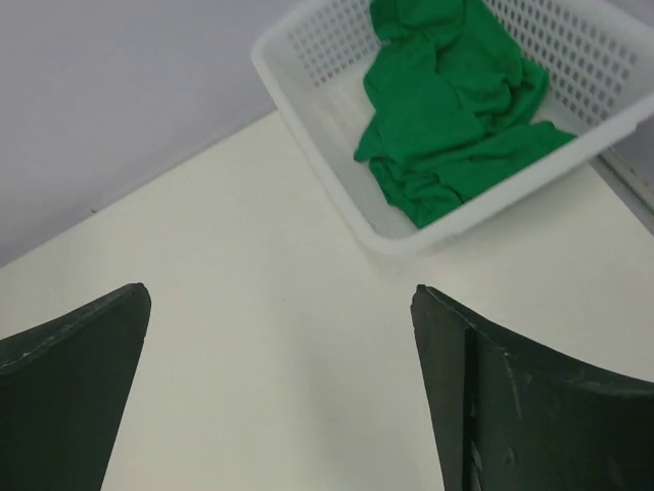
If you measured straight from the surface at [459, 315] to the surface at [216, 218] with a ruler, what would you get in inches?
19.2
please estimate depth for the surface at [555, 326]
Report lengths in inches.
14.8
Depth reading at the surface at [624, 357] in inches?
13.9
